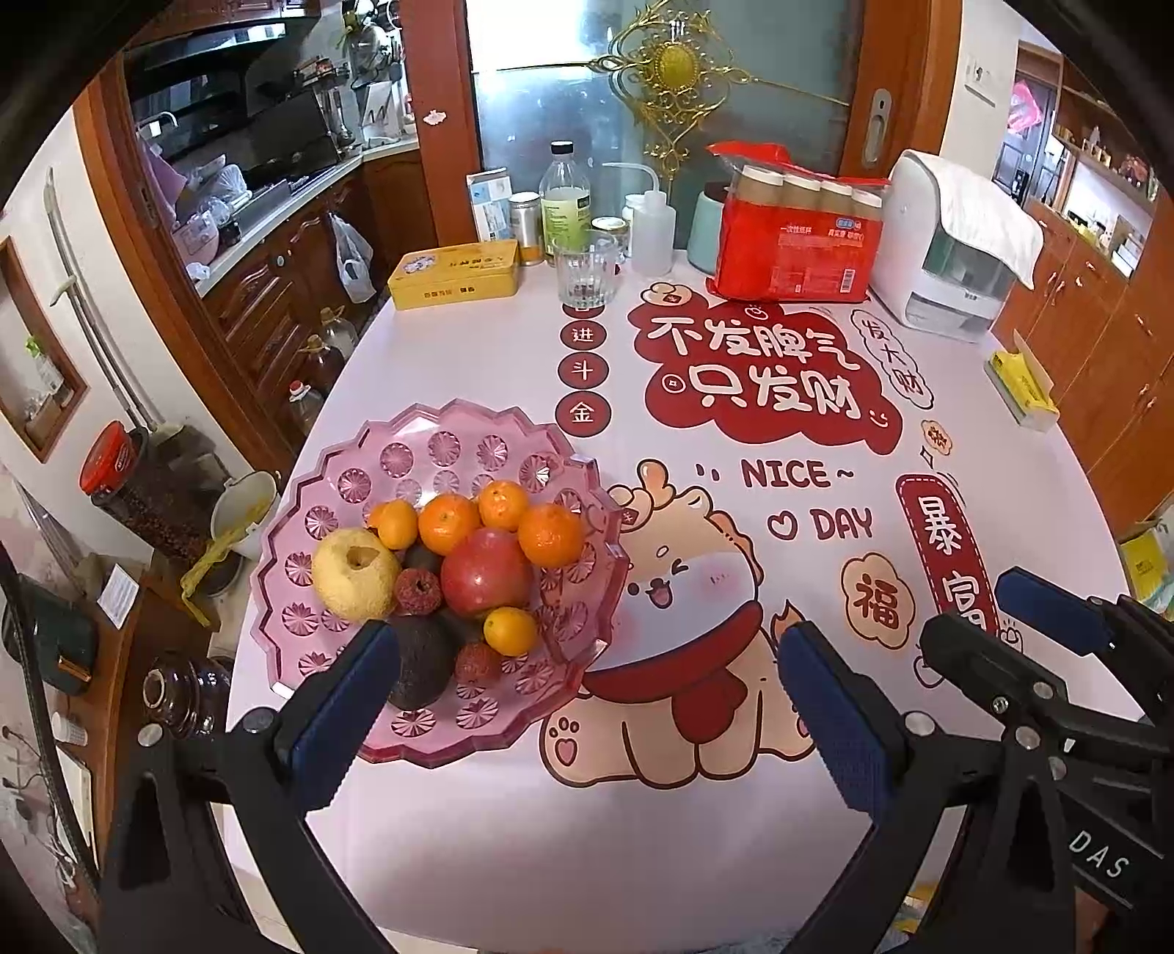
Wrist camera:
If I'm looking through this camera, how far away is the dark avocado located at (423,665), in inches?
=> I'd say 9.2 in.
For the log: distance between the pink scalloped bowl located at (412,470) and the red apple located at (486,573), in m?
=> Straight line: 0.140 m.
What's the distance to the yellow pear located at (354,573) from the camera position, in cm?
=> Somewhere near 27.5 cm.
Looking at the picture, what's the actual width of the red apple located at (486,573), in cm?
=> The red apple located at (486,573): about 6.0 cm.
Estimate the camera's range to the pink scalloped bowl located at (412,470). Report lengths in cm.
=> That's 36.5 cm.
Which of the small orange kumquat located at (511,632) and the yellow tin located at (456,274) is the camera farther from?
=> The yellow tin is farther.
